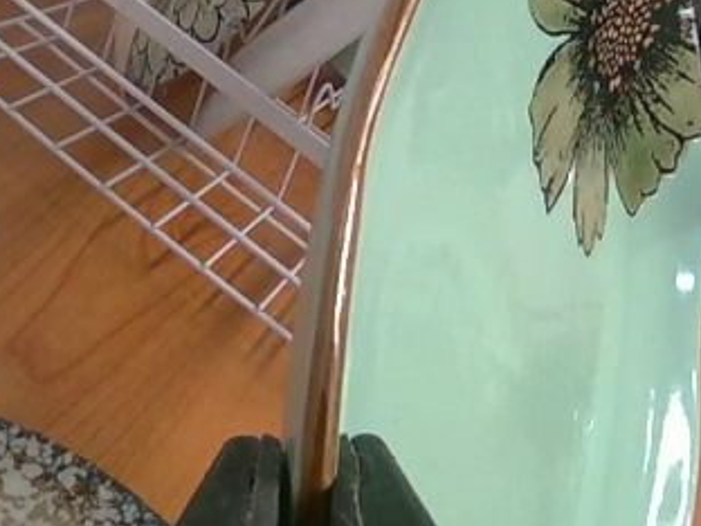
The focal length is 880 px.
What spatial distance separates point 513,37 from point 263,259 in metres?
0.297

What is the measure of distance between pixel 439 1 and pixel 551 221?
6.7 centimetres

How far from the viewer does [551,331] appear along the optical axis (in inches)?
7.54

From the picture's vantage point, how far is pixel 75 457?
0.289 metres

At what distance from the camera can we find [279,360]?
412 millimetres

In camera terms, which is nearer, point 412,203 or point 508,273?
point 412,203

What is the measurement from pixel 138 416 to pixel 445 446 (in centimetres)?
22.1

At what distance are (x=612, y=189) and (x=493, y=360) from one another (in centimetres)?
6.6

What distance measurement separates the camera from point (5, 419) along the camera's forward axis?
12.27 inches

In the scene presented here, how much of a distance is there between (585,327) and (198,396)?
20.4cm

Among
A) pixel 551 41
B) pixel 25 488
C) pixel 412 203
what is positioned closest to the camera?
pixel 412 203

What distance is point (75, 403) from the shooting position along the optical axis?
33.3 centimetres

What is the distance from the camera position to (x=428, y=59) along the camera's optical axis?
0.437 ft

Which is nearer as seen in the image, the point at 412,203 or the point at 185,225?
the point at 412,203

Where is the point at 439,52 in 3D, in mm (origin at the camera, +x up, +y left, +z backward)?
(33, -14, -136)

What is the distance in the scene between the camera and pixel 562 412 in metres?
0.198

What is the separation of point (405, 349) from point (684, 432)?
0.447 feet

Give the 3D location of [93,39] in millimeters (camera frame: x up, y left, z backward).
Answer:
(133, 153, -504)

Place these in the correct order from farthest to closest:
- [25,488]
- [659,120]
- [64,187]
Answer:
[64,187] → [25,488] → [659,120]

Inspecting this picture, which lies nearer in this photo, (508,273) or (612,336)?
(508,273)

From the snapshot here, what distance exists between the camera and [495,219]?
0.535 feet

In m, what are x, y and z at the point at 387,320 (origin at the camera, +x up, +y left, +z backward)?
(-0.008, -0.005, -0.130)

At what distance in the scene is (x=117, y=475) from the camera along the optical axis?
32.2cm
